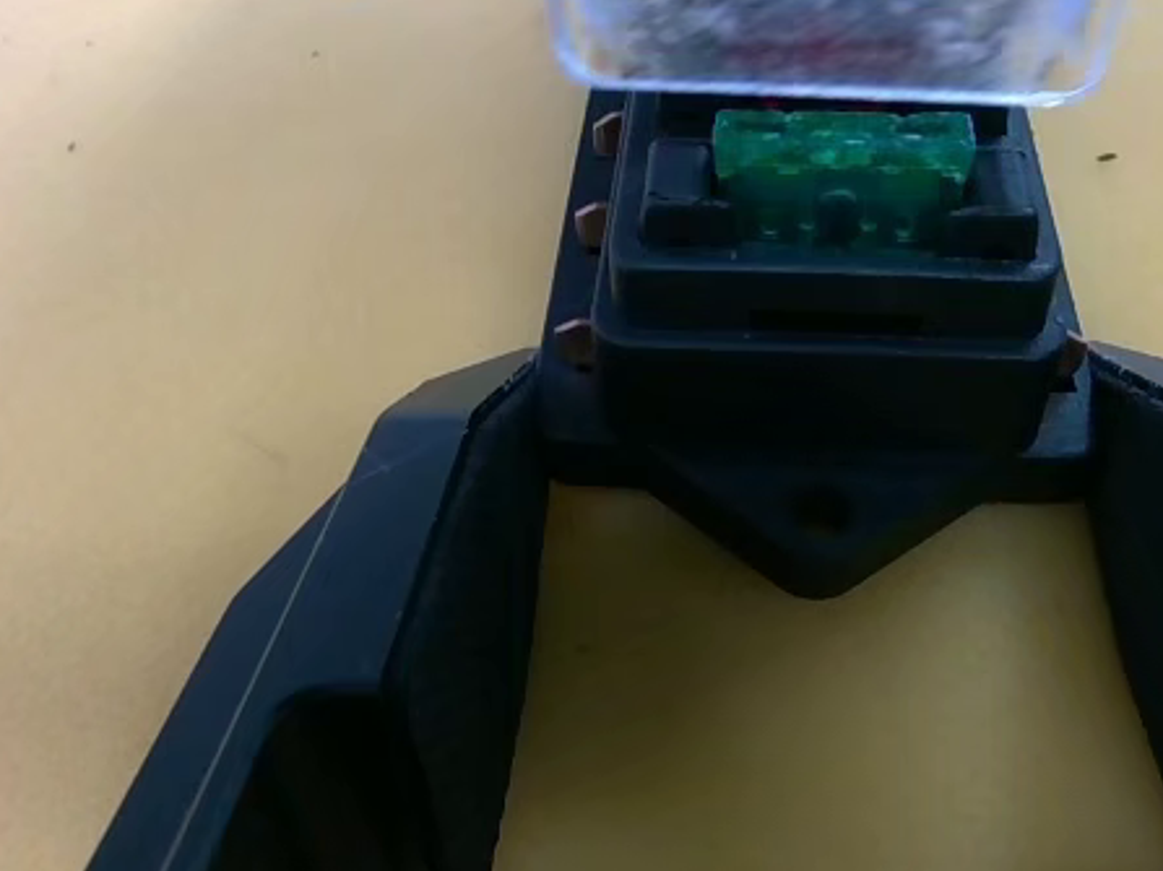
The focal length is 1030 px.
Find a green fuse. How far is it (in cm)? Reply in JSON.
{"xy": [846, 183], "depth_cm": 8.4}
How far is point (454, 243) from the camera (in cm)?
11.8
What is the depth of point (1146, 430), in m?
0.08
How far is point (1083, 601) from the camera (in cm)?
9.2
